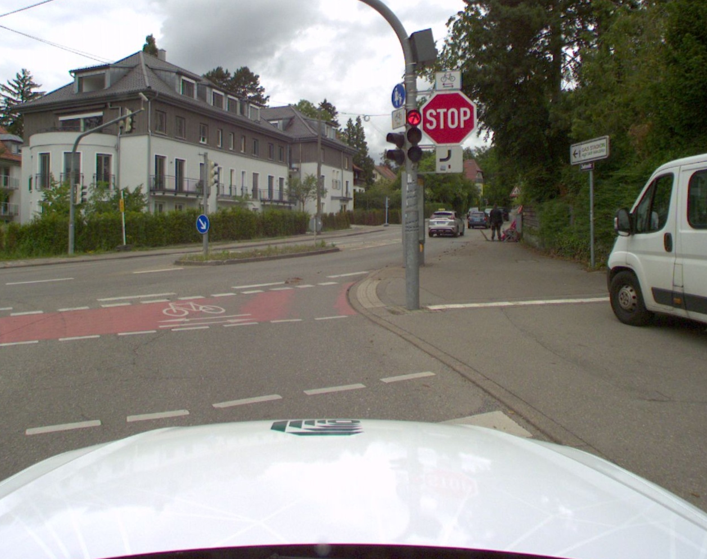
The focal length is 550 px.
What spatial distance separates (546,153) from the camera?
1956cm

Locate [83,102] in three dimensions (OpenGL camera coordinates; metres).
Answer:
(-18.71, 11.97, -34.94)

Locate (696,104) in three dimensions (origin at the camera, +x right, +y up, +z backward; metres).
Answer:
(5.98, 3.07, -9.87)

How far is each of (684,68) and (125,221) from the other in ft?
80.5

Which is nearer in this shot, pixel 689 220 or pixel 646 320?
pixel 689 220

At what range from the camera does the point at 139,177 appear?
112 feet

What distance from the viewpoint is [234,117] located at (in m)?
42.2

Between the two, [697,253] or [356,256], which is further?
[356,256]

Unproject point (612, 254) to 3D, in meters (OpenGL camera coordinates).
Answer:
(3.60, 0.38, -8.08)

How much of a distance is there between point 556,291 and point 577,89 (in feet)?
21.2

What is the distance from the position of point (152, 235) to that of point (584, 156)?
21.8m

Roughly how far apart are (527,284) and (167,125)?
30.8 m

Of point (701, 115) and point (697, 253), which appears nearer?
point (697, 253)

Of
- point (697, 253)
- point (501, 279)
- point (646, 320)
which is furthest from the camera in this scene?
point (501, 279)

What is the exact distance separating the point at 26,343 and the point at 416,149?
20.1 feet

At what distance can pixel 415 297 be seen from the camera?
356 inches

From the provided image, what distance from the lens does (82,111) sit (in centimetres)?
3535

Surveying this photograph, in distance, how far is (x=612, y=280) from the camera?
8118 mm

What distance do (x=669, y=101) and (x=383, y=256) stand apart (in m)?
10.9

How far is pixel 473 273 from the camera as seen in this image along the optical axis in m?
13.5

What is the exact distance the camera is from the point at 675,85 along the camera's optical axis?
32.6ft

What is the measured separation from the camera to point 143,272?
48.4 feet

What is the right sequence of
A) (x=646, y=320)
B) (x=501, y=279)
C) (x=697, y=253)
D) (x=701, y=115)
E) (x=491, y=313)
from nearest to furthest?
(x=697, y=253) < (x=646, y=320) < (x=491, y=313) < (x=701, y=115) < (x=501, y=279)
